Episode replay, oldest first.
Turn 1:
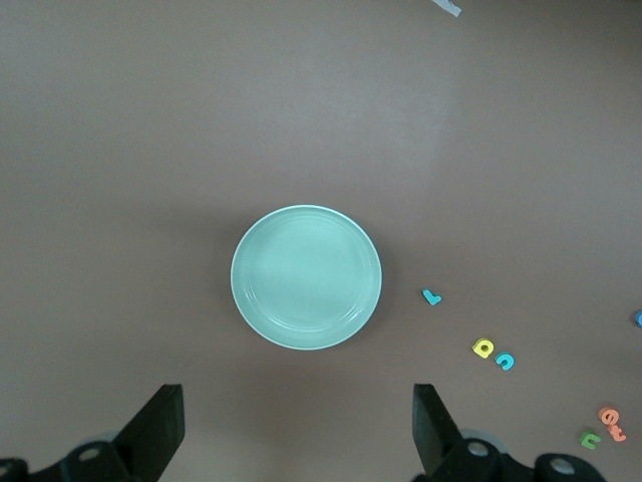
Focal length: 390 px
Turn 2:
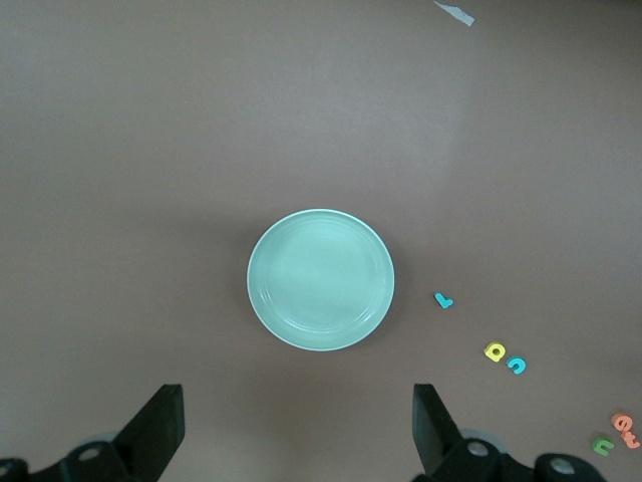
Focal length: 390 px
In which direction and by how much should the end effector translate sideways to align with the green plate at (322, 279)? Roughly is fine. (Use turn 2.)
7 millimeters right
